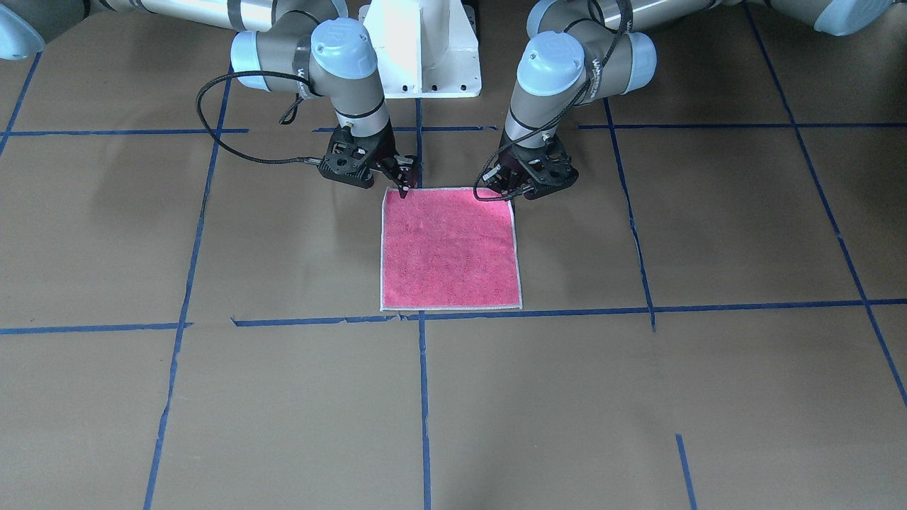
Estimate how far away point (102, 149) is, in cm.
94.5
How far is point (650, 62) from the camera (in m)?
0.65
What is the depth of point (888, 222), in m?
0.96
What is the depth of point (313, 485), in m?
0.72
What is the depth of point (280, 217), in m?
0.90
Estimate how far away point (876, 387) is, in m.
0.82
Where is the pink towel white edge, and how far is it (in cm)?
(443, 248), 89.3 cm
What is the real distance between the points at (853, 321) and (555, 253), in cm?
53.7
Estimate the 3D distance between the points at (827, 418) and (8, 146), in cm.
153.2
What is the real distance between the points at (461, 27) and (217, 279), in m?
0.69
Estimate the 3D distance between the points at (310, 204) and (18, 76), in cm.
68.8
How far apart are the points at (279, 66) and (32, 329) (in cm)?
61.2
